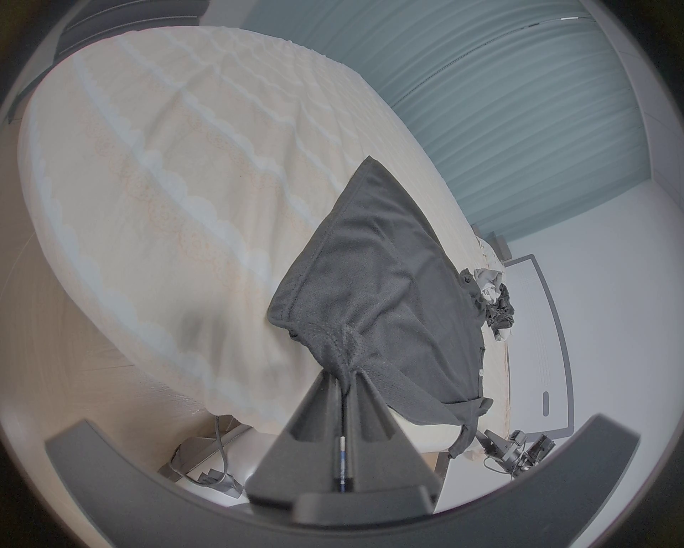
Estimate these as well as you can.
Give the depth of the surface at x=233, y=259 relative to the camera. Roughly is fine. The surface at x=233, y=259 sits about 11 centimetres away.
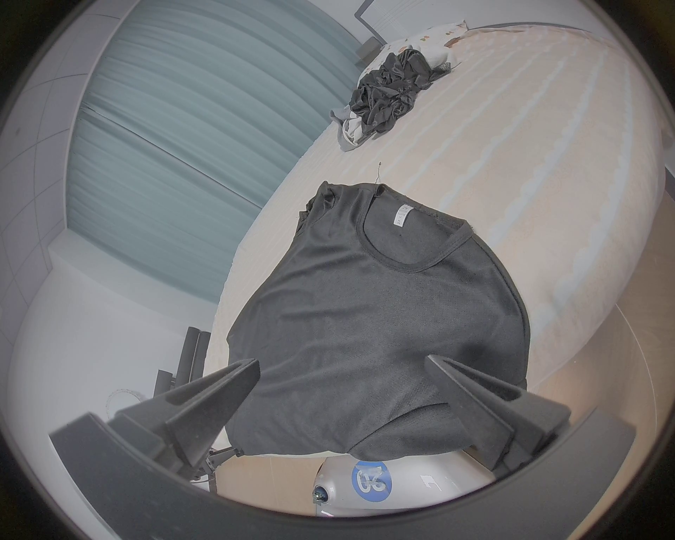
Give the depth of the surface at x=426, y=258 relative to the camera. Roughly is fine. The surface at x=426, y=258 sits about 18 centimetres away.
